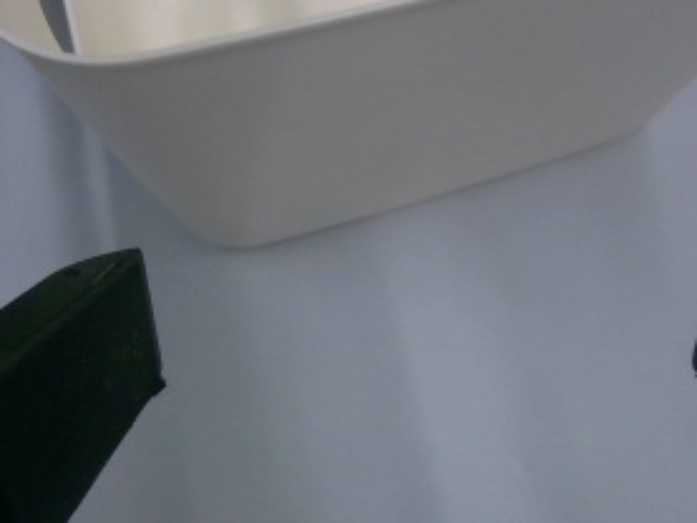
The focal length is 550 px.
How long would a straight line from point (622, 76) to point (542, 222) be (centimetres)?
Approx. 8.3cm

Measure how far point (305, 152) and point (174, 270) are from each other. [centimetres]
Approx. 11.2cm

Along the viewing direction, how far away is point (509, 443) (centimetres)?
Approx. 23.1cm

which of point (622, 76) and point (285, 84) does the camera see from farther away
Point (622, 76)

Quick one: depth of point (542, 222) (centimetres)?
Approx. 26.2cm

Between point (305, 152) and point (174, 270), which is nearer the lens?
Point (305, 152)

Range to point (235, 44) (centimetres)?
Approx. 12.1cm

